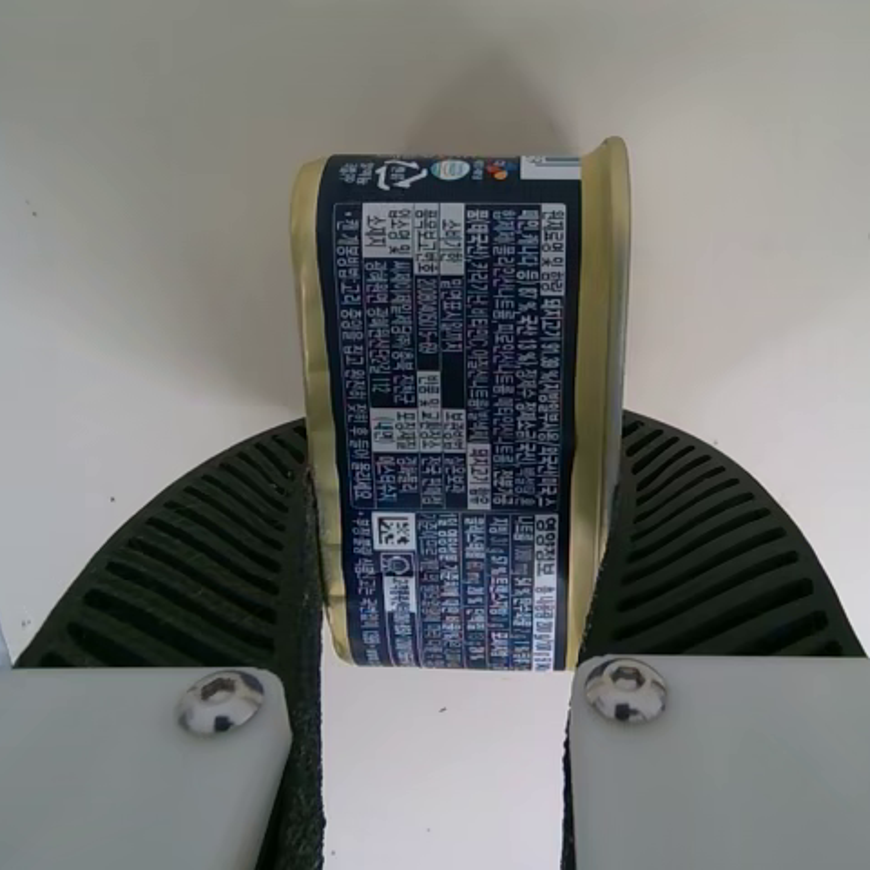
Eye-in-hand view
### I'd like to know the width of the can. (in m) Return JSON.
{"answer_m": 0.047}

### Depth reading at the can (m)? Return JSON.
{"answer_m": 0.104}

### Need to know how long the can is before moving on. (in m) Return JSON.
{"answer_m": 0.080}

